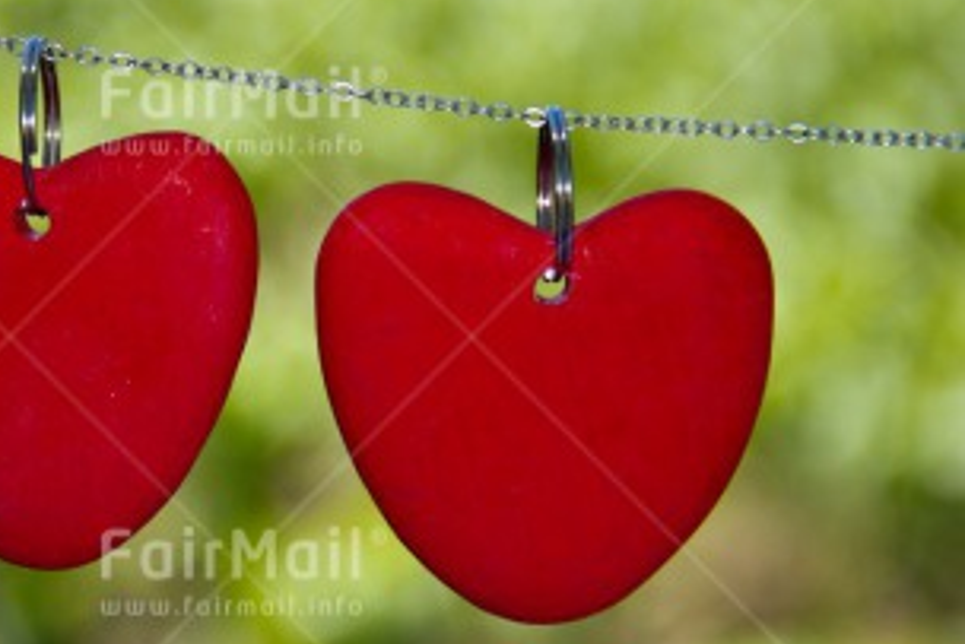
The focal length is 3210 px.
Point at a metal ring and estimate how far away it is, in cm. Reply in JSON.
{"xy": [30, 118], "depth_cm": 28.7}
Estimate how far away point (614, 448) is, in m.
0.29
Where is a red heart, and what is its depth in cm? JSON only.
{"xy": [544, 385], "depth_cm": 29.2}
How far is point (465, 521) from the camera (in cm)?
29.7
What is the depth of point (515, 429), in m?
0.29
